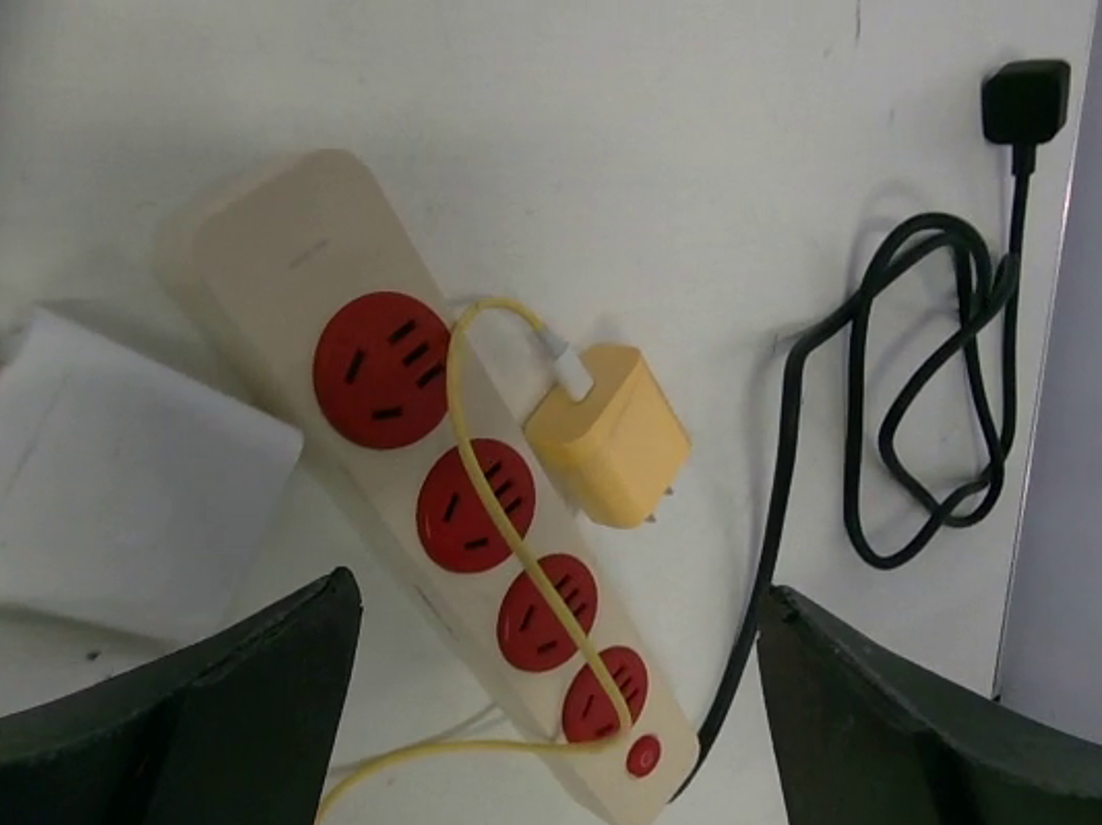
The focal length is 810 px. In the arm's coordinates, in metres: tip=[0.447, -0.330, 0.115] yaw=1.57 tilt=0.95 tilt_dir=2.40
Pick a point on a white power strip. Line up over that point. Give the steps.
White power strip: pixel (294, 263)
Spot straight below the gripper: (364, 520)
Gap right in the picture ~ -0.017 m
Gap up in the picture ~ 0.061 m
Picture right, in the arm's axes = (cos(yaw), sin(yaw)) = (cos(1.57), sin(1.57)) = (0.001, 1.000)
Picture up, in the arm's axes = (-sin(yaw), cos(yaw)) = (-1.000, 0.001)
Move = gap right * picture right + gap up * picture up = -0.017 * (0.001, 1.000) + 0.061 * (-1.000, 0.001) = (-0.061, -0.017) m
New position = tip + move = (0.447, -0.330) + (-0.061, -0.017) = (0.386, -0.347) m
Length of the move = sqrt((-0.061)**2 + (-0.017)**2) = 0.063 m
Lined up before the move (within 0.02 m)? 0.063 >= 0.02, so no
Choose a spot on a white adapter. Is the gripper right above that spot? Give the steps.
White adapter: pixel (110, 491)
Spot straight below the gripper: (364, 520)
Gap right in the picture ~ -0.057 m
Gap up in the picture ~ 0.017 m
Picture right, in the arm's axes = (cos(yaw), sin(yaw)) = (cos(1.57), sin(1.57)) = (0.001, 1.000)
Picture up, in the arm's axes = (-sin(yaw), cos(yaw)) = (-1.000, 0.001)
Move = gap right * picture right + gap up * picture up = -0.057 * (0.001, 1.000) + 0.017 * (-1.000, 0.001) = (-0.017, -0.057) m
New position = tip + move = (0.447, -0.330) + (-0.017, -0.057) = (0.430, -0.387) m
Length of the move = sqrt((-0.017)**2 + (-0.057)**2) = 0.059 m
Lined up (within 0.02 m)? 0.059 >= 0.02, so no
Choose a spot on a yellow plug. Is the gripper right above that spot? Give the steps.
Yellow plug: pixel (617, 445)
Spot straight below the gripper: (364, 520)
Gap right in the picture ~ 0.080 m
Gap up in the picture ~ 0.011 m
Picture right, in the arm's axes = (cos(yaw), sin(yaw)) = (cos(1.57), sin(1.57)) = (0.001, 1.000)
Picture up, in the arm's axes = (-sin(yaw), cos(yaw)) = (-1.000, 0.001)
Move = gap right * picture right + gap up * picture up = 0.080 * (0.001, 1.000) + 0.011 * (-1.000, 0.001) = (-0.011, 0.080) m
New position = tip + move = (0.447, -0.330) + (-0.011, 0.080) = (0.436, -0.250) m
Length of the move = sqrt((-0.011)**2 + 0.080**2) = 0.081 m
Lined up (within 0.02 m)? 0.081 >= 0.02, so no
